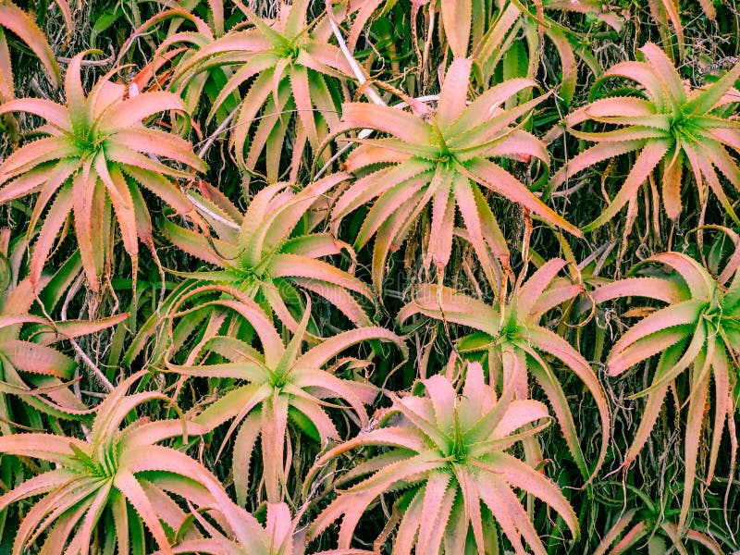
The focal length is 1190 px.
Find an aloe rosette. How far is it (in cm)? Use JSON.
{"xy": [441, 171], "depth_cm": 244.6}
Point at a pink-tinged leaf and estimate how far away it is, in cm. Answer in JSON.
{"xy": [695, 433], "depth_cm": 253.3}
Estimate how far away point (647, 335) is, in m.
2.53
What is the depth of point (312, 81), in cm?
265.5
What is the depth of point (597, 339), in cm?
265.2
